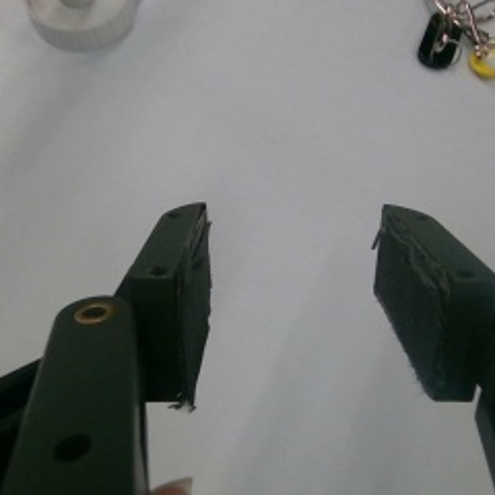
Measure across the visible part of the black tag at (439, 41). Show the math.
True span ≈ 2.1 cm
Edge pixels: (423, 36), (456, 47)
Apparent span = √((456 − 423)² + (47 − 36)²) = 35 px
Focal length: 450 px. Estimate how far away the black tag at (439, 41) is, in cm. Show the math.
Distance from the camera = focal length × true span ÷ apparent span = 450 × 2.1 ÷ 35 = 27.0 cm
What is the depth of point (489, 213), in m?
0.237
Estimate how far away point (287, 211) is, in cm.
22.9
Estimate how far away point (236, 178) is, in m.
0.233
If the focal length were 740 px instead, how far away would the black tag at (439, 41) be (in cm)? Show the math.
Distance from the camera = focal length × true span ÷ apparent span = 740 × 2.1 ÷ 35 = 44.4 cm
